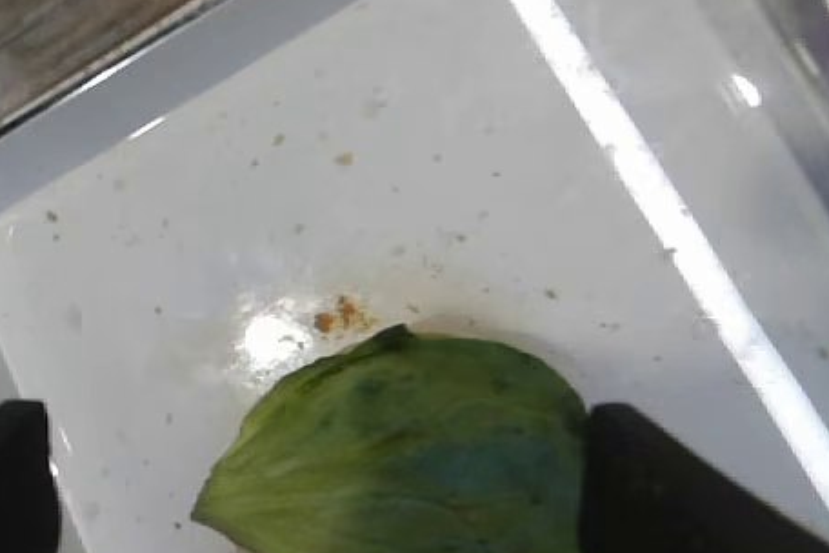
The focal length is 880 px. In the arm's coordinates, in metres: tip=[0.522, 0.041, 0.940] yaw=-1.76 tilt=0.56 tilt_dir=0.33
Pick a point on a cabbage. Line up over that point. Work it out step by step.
Cabbage: at (400, 479)
Spot straight below the gripper: (426, 407)
Error right in the picture ≈ -0.005 m
Error up in the picture ≈ -0.015 m
Picture right, in the arm's axes = (cos(yaw), sin(yaw)) = (cos(-1.76), sin(-1.76)) = (-0.188, -0.982)
Picture up, in the arm's axes = (-sin(yaw), cos(yaw)) = (0.982, -0.188)
Move = error right × picture right + error up × picture up = -0.005 × (-0.188, -0.982) + (-0.015) × (0.982, -0.188) = (-0.014, 0.008) m
New position = tip + move = (0.522, 0.041) + (-0.014, 0.008) = (0.508, 0.049) m
Length of the move = √((-0.014)² + 0.008²) = 0.016 m
Lined up before the move (within 0.02 m)? 0.016 < 0.02, so yes
